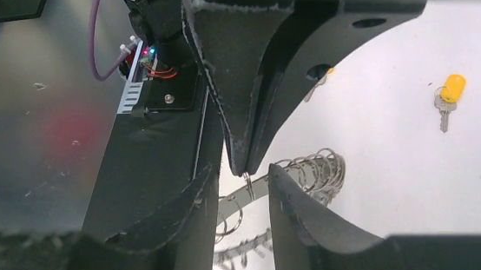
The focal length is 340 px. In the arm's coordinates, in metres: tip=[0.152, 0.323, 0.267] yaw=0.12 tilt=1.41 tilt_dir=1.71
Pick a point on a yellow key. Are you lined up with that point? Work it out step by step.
Yellow key: at (454, 86)
Spot straight below the gripper: (275, 266)
Offset right in the picture ≈ 0.241 m
Offset up in the picture ≈ 0.209 m
Picture right, in the arm's axes = (cos(yaw), sin(yaw)) = (cos(0.12), sin(0.12)) = (0.993, 0.120)
Picture up, in the arm's axes = (-sin(yaw), cos(yaw)) = (-0.120, 0.993)
Move = offset right × picture right + offset up × picture up = 0.241 × (0.993, 0.120) + 0.209 × (-0.120, 0.993) = (0.214, 0.236) m
Target = tip + move = (0.152, 0.323) + (0.214, 0.236) = (0.366, 0.559) m
Distance to move = √(0.214² + 0.236²) = 0.319 m
Lined up (within 0.02 m)? 0.319 ≥ 0.02, so no
